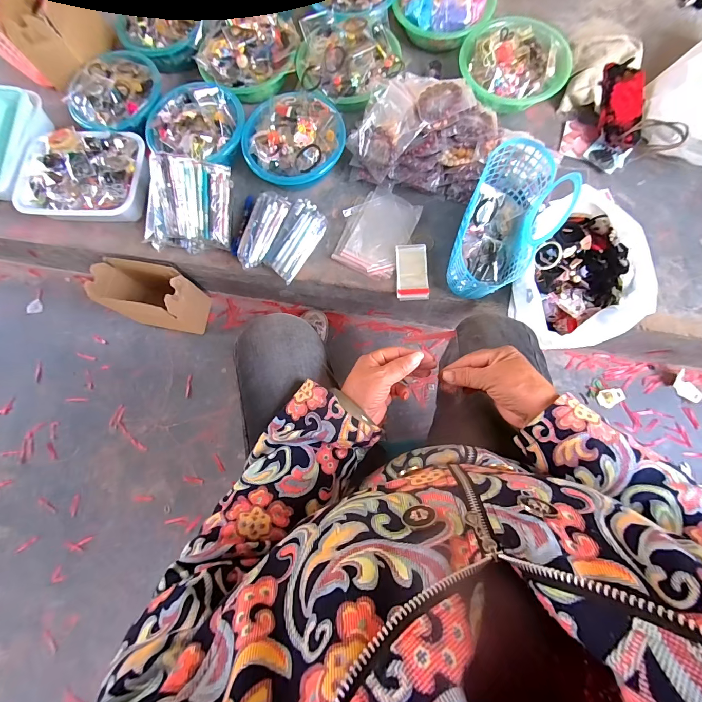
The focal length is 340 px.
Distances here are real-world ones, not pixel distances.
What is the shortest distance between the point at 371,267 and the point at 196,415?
0.591m

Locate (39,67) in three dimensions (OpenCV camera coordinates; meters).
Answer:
(-0.746, -0.678, 0.801)

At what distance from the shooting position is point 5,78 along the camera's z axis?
3.148 ft

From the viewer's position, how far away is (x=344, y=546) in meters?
0.221

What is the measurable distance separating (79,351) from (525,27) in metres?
1.402

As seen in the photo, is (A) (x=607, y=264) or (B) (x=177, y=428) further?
(B) (x=177, y=428)

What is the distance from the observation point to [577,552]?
0.194m

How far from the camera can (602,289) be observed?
65.8 centimetres

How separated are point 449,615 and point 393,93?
2.846ft

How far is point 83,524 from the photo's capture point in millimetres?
844

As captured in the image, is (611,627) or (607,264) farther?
(607,264)

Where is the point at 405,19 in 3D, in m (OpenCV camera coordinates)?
(0.130, -0.796, 0.811)

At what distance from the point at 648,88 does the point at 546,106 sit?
0.216m

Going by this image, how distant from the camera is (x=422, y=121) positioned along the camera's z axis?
2.259 ft

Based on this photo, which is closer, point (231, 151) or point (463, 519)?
point (463, 519)

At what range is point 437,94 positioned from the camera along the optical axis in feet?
2.248

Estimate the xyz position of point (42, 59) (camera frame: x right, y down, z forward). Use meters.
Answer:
(-0.730, -0.687, 0.792)

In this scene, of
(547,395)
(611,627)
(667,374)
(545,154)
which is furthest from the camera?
(667,374)

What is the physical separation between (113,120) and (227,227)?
1.254 ft

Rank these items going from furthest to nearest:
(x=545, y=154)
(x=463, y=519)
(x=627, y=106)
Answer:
(x=627, y=106)
(x=545, y=154)
(x=463, y=519)

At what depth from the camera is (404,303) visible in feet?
2.545

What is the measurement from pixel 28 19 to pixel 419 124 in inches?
34.56

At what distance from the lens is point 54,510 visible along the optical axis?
848 millimetres
